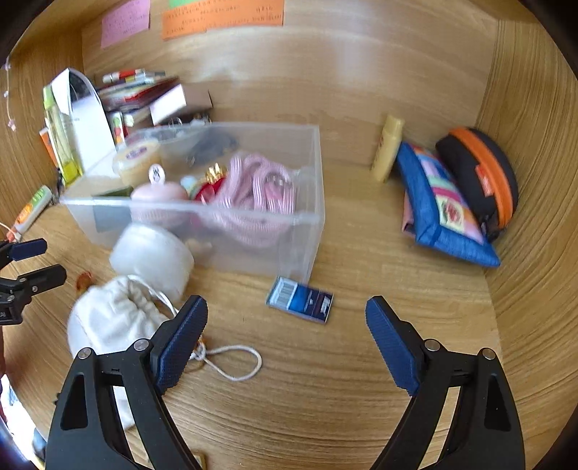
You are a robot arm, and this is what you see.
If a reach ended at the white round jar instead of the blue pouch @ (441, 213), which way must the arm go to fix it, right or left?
right
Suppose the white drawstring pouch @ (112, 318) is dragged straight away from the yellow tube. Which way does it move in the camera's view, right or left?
left
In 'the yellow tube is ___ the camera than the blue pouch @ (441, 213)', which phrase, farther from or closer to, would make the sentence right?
farther from
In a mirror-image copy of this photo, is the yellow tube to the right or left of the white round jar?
left
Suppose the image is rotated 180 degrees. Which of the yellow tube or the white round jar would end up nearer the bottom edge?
the yellow tube
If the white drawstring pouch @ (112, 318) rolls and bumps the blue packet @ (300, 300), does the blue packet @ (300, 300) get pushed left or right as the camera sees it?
right
